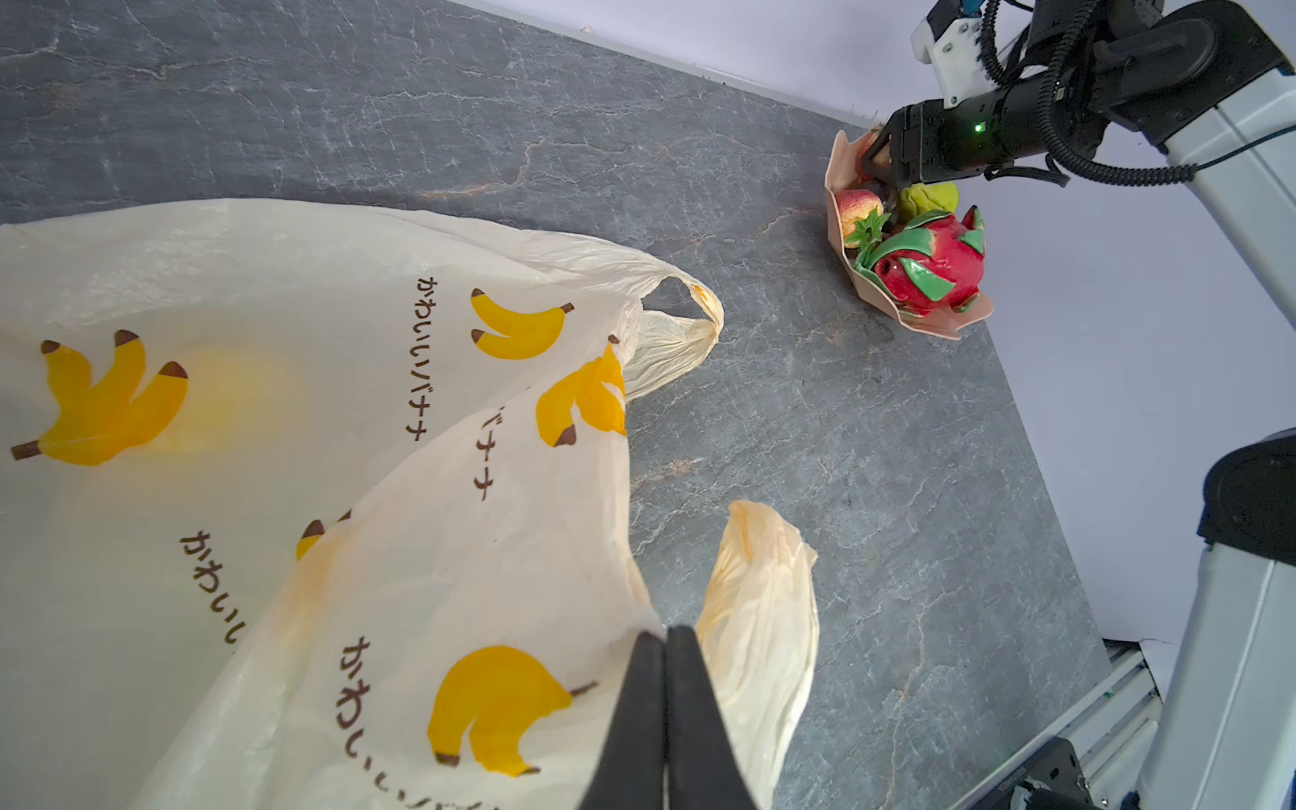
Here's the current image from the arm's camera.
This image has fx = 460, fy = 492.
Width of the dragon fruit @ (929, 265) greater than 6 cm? Yes
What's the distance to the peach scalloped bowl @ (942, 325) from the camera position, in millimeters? 497 mm
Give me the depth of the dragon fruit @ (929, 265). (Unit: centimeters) 45.9 cm
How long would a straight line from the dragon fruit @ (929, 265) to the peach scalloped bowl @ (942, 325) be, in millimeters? 74 mm
